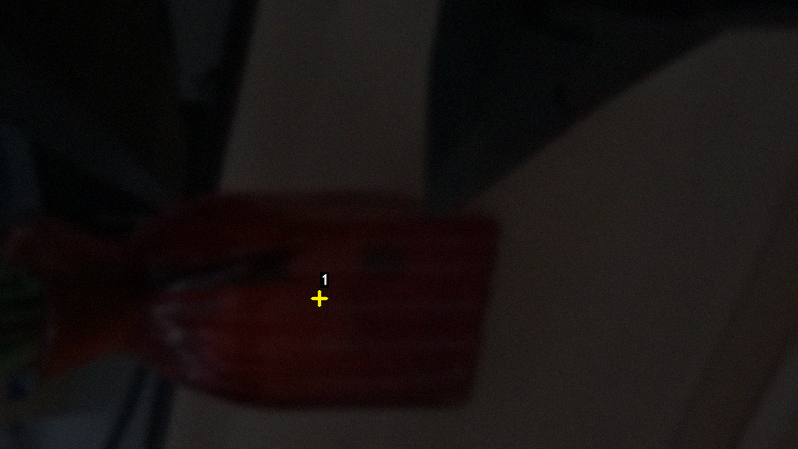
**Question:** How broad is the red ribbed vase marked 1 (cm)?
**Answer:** 5.0cm

